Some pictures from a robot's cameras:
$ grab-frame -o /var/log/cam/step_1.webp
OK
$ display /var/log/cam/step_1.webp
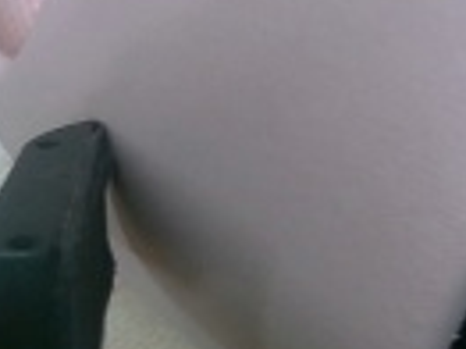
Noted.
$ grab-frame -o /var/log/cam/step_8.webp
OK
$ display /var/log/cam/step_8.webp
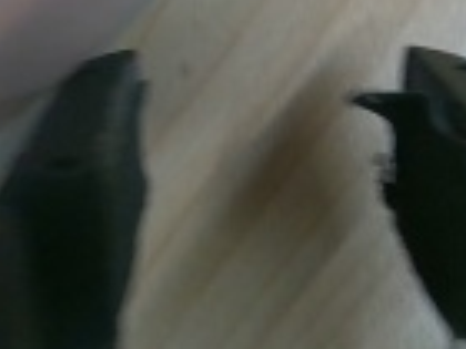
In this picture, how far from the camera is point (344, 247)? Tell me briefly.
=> I'd say 12.4 centimeters.
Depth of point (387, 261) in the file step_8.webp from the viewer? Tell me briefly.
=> 12.4 centimeters.
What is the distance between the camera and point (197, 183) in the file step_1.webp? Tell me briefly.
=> That's 10.0 centimeters.
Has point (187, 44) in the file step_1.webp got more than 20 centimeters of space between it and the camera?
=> no
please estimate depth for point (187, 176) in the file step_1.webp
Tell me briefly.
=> 10.1 centimeters from the camera.
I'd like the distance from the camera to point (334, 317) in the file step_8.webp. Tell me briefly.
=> I'd say 12.4 centimeters.
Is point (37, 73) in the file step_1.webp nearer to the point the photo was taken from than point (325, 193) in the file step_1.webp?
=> no
